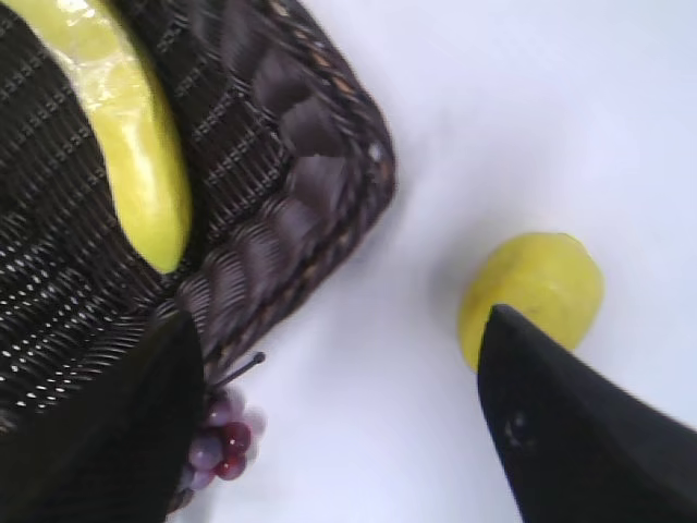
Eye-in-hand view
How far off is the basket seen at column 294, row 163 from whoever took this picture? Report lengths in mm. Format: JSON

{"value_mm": 258}

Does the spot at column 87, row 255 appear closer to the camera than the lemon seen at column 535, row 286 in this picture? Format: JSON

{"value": false}

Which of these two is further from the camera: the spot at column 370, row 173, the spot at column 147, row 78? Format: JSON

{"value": "spot at column 147, row 78"}

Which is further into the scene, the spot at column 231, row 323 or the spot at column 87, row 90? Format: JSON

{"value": "spot at column 87, row 90"}

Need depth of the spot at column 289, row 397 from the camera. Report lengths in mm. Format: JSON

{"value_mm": 313}

